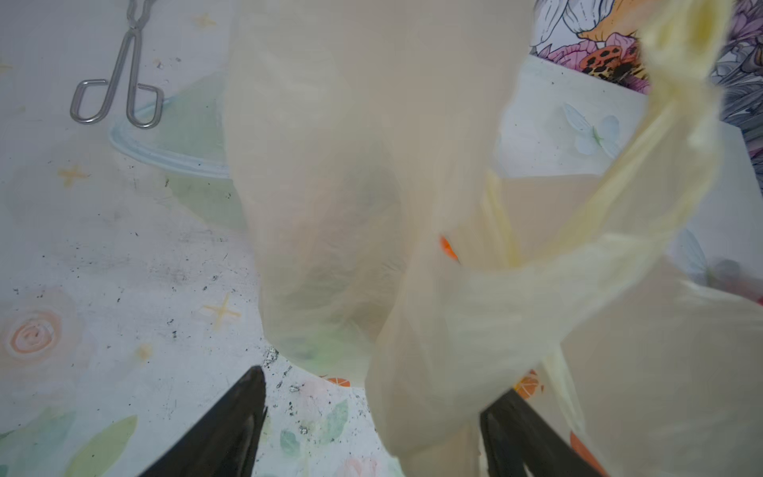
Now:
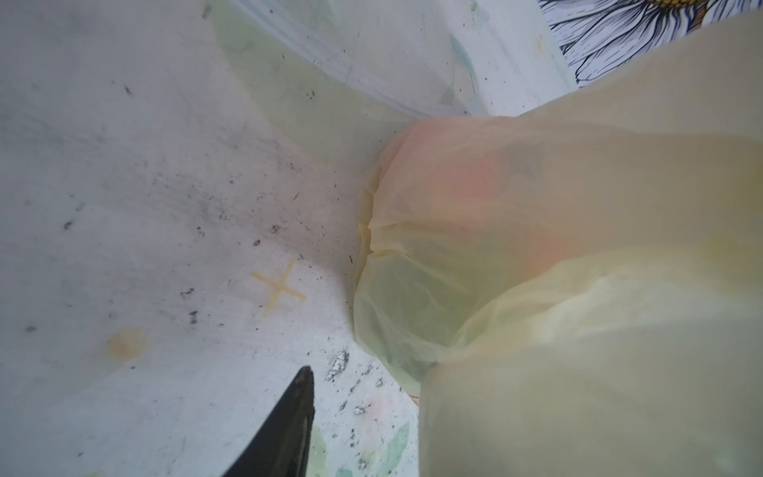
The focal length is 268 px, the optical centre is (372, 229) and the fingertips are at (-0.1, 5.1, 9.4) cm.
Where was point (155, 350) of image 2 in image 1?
[158, 353]
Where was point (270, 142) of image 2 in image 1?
[206, 231]
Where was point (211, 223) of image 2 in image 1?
[178, 284]
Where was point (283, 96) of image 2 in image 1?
[211, 204]
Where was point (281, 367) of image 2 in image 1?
[228, 359]
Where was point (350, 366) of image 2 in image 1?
[281, 357]
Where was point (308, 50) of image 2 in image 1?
[223, 172]
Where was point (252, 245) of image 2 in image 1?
[202, 290]
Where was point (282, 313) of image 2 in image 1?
[225, 326]
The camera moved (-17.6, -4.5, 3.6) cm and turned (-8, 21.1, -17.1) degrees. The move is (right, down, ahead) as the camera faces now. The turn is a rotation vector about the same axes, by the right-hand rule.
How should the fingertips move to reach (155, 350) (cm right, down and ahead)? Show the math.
In image 1: (158, 353)
Lens distortion: small
With the camera's turn undone = (158, 353) rotated by (8, -21.1, 17.1) degrees = (-108, 246)
Disparity in x = -108 − 155 = -263 px
Pixels from centre = -108 − 372 = -480 px
Depth = (focal length × move right − pixels from centre × move ahead) ÷ disparity = (268 × (-17.6) − (-480) × 3.6) ÷ (-263) = (-4716.8 − (-1728)) ÷ (-263) = -2988.8 ÷ (-263) = 11.4 cm
Right of the camera ≈ -9.2 cm
Down from the camera ≈ 4.8 cm
Offset = (right, down, depth) − fingertips = (-9.2, 4.8, 11.4) − (-0.1, 5.1, 9.4) = (-9.1, -0.3, 2.0) cm
Is that point where the fingertips would close? no
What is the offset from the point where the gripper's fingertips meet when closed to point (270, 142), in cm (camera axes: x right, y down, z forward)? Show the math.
In image 1: (206, 231)
Lens distortion: small
With the camera's turn undone = (206, 231) rotated by (8, -21.1, 17.1) degrees = (29, 97)
Disparity in x = 29 − 270 = -241 px
Pixels from centre = 29 − 372 = -343 px
Depth = (focal length × move right − pixels from centre × move ahead) ÷ disparity = (268 × (-17.6) − (-343) × 3.6) ÷ (-241) = (-4716.8 − (-1234.8)) ÷ (-241) = -3482 ÷ (-241) = 14.4 cm
Right of the camera ≈ -5.5 cm
Down from the camera ≈ -4.4 cm
Offset = (right, down, depth) − fingertips = (-5.5, -4.4, 14.4) − (-0.1, 5.1, 9.4) = (-5.4, -9.5, 5.0) cm
Is that point where the fingertips would close? no
